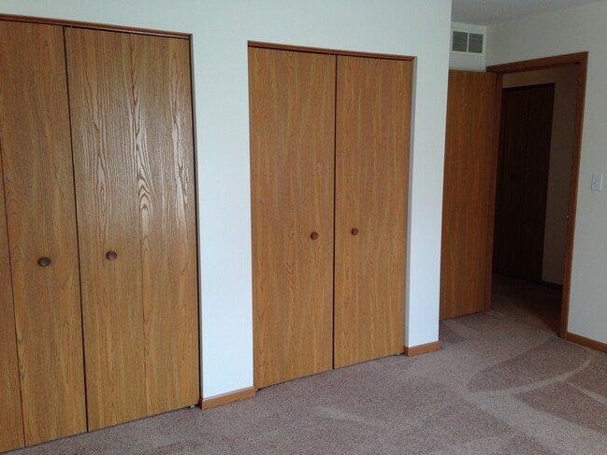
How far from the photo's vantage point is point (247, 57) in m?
2.66

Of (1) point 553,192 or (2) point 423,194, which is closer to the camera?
(2) point 423,194

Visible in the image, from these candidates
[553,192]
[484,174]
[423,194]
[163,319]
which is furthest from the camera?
[553,192]

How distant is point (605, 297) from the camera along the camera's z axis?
3.54m

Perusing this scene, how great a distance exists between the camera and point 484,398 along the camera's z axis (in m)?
2.88

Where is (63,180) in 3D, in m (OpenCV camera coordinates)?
(-1.11, -0.22, 2.33)

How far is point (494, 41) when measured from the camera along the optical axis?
4197 millimetres

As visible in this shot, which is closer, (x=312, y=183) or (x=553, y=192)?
(x=312, y=183)

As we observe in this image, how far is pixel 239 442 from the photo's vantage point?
2.46 m

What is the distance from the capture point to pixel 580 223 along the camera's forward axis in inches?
144

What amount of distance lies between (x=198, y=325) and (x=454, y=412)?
145cm

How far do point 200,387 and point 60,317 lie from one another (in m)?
0.84

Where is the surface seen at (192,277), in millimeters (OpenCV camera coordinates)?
(-589, 267, 2679)

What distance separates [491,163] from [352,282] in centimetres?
184

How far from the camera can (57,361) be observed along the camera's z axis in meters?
2.41

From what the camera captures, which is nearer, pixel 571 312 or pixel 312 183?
pixel 312 183

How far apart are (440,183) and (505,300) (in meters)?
1.91

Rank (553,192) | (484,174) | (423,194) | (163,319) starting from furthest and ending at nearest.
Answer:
(553,192), (484,174), (423,194), (163,319)

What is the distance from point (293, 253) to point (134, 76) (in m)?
1.28

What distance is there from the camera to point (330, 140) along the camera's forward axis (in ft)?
9.88

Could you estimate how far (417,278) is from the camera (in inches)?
135

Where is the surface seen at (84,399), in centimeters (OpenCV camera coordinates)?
(-108, 85, 250)

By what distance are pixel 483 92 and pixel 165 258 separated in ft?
9.52
